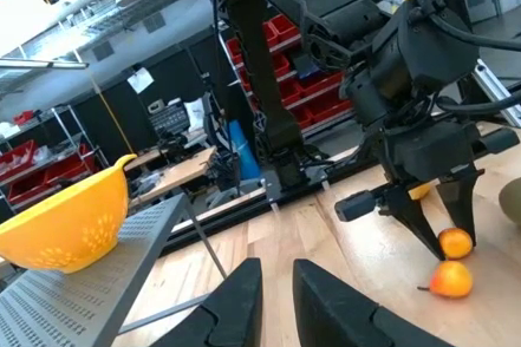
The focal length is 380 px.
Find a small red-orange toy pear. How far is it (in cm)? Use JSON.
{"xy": [451, 277], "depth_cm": 33.4}
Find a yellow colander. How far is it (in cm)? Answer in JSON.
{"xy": [58, 236], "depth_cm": 34.1}
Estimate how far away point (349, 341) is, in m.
0.065
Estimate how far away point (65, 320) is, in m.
0.275
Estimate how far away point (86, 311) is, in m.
0.273
